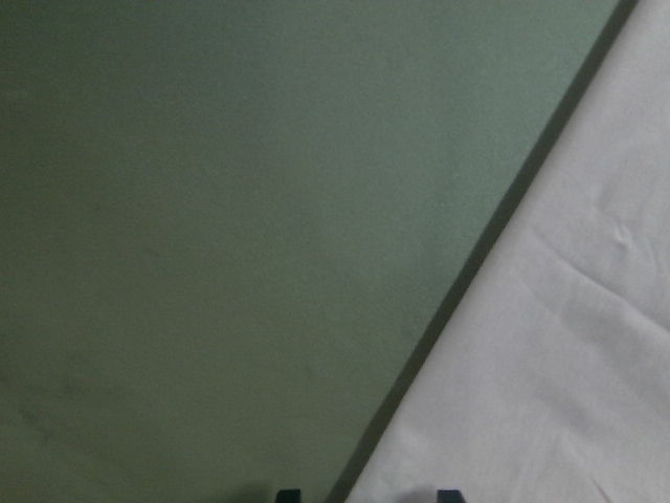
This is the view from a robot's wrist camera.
Q: Find the real distance, not the image one, between the surface at (350, 436) and the surface at (233, 129). Use centimetres. Just the number.
A: 11.1
Q: Camera-to-surface at (350, 436) range (centimetres)? Just the number.
A: 16.7
Q: Distance of the surface at (453, 336) from the lens (centimetres)? Just the number.
A: 17.2
Q: Give me the depth of the surface at (233, 129). Use centimetres. Just the number.
A: 16.2
Q: What depth does the camera see the surface at (359, 95) at (centimetres)? Just the number.
A: 16.7
Q: What's the distance to the surface at (68, 270) from the camera position (centimetres)? Just the number.
A: 15.5
Q: What's the straight distance from the surface at (147, 331) over to the surface at (68, 270) (centimetres)? Just the number.
A: 3.1
Q: the depth at the surface at (147, 331) (centimetres)? Just the number.
A: 15.8
